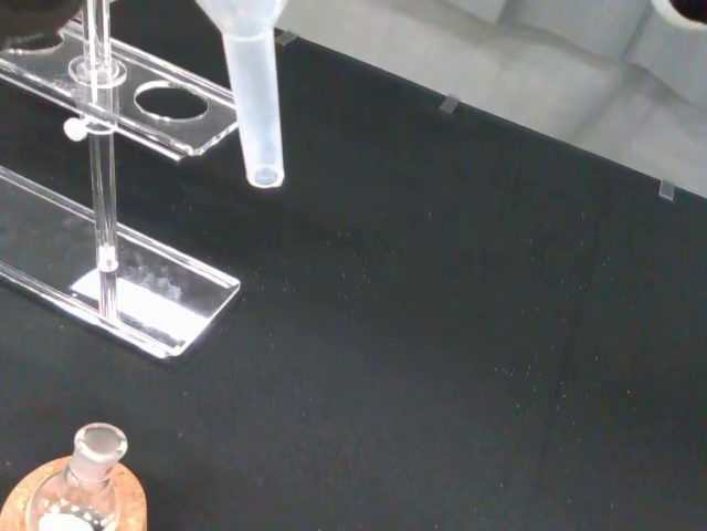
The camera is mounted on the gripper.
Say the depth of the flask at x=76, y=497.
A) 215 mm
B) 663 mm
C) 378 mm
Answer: C)
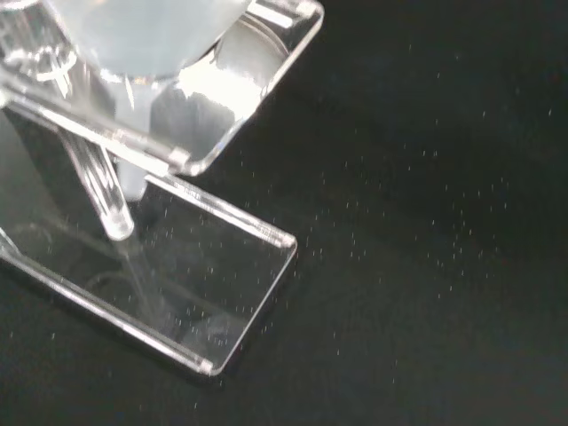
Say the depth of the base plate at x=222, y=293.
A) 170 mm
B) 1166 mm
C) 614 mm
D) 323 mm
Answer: D)
